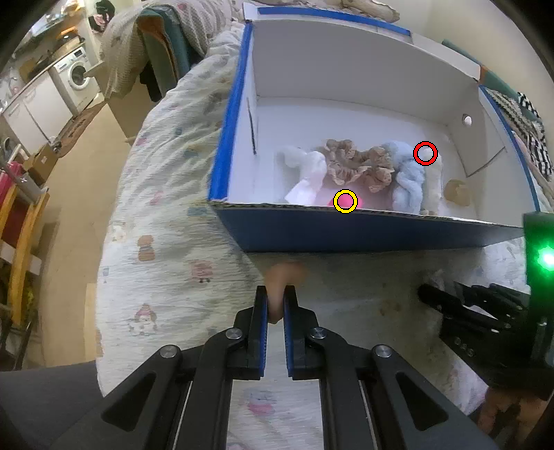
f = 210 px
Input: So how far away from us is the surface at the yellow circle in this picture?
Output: 0.169 metres.
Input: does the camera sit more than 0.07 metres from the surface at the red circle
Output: Yes.
